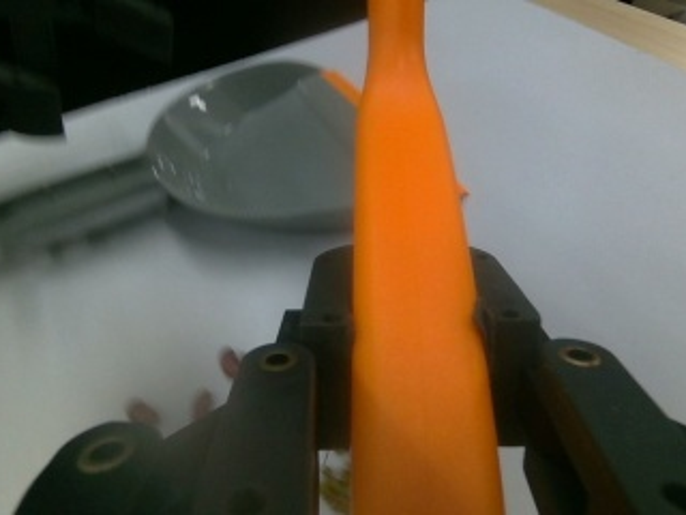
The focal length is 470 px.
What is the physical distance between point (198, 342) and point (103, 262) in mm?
88

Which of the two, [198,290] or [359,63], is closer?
[198,290]

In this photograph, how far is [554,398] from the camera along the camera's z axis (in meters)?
0.06

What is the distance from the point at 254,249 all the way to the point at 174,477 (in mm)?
199

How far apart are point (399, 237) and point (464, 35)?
36.4 cm

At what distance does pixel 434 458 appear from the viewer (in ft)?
0.21

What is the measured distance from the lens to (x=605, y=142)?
0.27m

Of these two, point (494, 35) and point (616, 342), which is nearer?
point (616, 342)

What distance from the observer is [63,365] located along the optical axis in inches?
8.68

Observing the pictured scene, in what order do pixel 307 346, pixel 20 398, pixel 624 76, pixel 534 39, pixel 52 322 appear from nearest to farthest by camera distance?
1. pixel 307 346
2. pixel 20 398
3. pixel 52 322
4. pixel 624 76
5. pixel 534 39

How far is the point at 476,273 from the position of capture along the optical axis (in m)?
0.09

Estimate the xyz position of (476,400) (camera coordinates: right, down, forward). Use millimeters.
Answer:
(20, 21, 68)

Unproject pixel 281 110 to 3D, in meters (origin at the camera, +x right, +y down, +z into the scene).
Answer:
(-0.044, -0.107, 0.339)

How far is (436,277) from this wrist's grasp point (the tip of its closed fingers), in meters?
0.03

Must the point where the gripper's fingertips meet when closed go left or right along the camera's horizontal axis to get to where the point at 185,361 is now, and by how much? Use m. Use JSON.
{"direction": "left", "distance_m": 0.083}

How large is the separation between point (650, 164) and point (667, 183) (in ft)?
0.06

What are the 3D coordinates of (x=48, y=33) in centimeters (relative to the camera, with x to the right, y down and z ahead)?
(-13.7, -10.4, 22.0)

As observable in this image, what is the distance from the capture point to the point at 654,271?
205mm

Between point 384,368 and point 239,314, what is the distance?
16.3 centimetres

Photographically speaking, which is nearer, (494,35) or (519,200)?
(519,200)

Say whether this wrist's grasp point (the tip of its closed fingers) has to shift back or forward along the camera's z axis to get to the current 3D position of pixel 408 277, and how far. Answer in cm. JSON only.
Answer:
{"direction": "back", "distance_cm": 3.2}

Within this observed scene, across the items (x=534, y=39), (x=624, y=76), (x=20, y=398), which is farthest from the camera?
(x=534, y=39)

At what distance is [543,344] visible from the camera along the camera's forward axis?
70 mm

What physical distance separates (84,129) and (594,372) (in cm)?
40.8

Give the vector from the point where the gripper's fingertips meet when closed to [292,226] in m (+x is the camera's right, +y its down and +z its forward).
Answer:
(-0.038, -0.022, 0.127)

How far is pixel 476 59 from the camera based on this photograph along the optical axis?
0.36 metres

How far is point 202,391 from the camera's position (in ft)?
0.66
